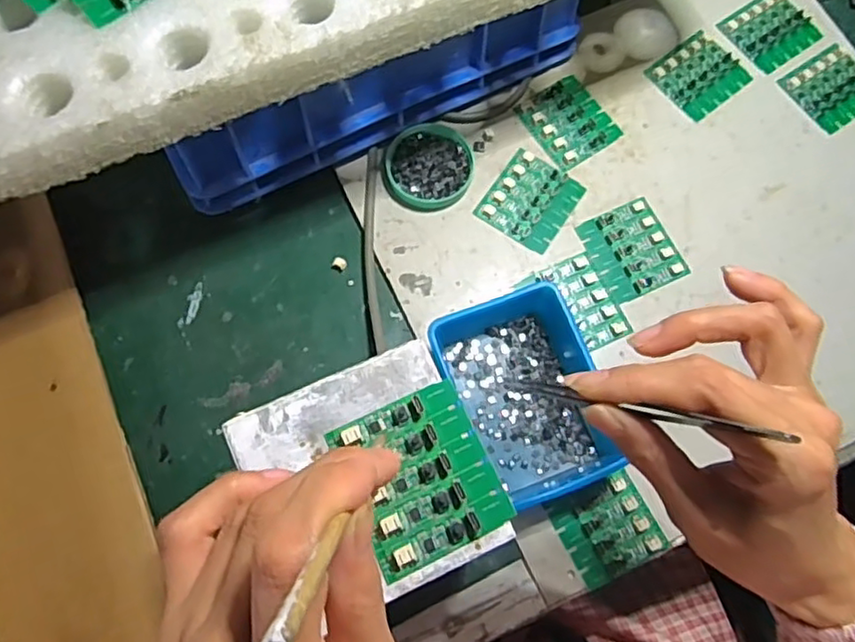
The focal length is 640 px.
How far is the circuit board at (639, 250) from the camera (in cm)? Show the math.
Edges: (612, 209), (653, 291)
Actual size ~ 6.9 cm
Apparent size = sqrt((653 - 612)**2 + (291 - 209)**2) = 92 px
Distance = focal length * actual size / apparent size = 640 * 6.9 / 92 = 48.0 cm
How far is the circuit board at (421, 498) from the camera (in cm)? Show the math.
Edges: (381, 407), (453, 551)
Actual size ~ 7.2 cm
Apparent size = sqrt((453 - 381)**2 + (551 - 407)**2) = 161 px
Distance = focal length * actual size / apparent size = 640 * 7.2 / 161 = 28.6 cm
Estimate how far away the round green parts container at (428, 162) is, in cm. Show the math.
Edges: (382, 167), (474, 167)
Actual size ~ 7.0 cm
Apparent size = 474 - 382 = 92 px
Distance = focal length * actual size / apparent size = 640 * 7.0 / 92 = 48.7 cm
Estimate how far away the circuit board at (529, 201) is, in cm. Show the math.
Edges: (553, 166), (506, 236)
Actual size ~ 6.5 cm
Apparent size = sqrt((553 - 506)**2 + (236 - 166)**2) = 84 px
Distance = focal length * actual size / apparent size = 640 * 6.5 / 84 = 49.5 cm
